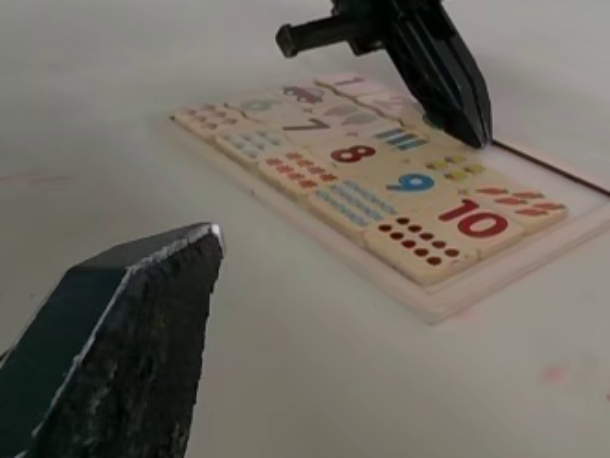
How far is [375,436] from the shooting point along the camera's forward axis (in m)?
0.18

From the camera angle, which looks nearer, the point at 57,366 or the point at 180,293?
the point at 57,366

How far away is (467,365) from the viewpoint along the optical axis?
0.21 m

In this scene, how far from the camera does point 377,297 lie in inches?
9.34

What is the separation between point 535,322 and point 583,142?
0.497ft

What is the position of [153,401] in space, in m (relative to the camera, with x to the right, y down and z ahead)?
(-0.016, 0.018, 0.079)

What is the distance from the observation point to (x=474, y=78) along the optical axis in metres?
0.33

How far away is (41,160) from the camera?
1.083 ft

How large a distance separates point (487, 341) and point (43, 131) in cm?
24.3

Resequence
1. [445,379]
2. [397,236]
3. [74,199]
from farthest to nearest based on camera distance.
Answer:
[74,199]
[397,236]
[445,379]

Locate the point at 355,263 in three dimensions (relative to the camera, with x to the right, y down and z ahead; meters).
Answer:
(0.018, 0.012, 0.252)

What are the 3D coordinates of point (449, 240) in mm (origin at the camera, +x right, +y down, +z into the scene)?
(53, 4, 258)

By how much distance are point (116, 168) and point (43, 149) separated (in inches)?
1.65

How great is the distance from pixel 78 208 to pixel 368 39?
16.0 centimetres

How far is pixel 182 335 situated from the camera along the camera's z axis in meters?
0.09

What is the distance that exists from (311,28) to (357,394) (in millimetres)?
215

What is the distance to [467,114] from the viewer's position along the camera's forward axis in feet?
1.07

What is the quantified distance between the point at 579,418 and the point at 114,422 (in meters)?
0.15

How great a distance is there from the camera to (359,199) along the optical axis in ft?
0.94

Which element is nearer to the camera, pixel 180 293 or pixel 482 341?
pixel 180 293

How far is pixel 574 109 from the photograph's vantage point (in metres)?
0.38

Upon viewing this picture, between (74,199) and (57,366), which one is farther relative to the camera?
(74,199)

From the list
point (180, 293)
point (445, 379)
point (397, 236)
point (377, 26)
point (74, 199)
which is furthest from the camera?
point (377, 26)
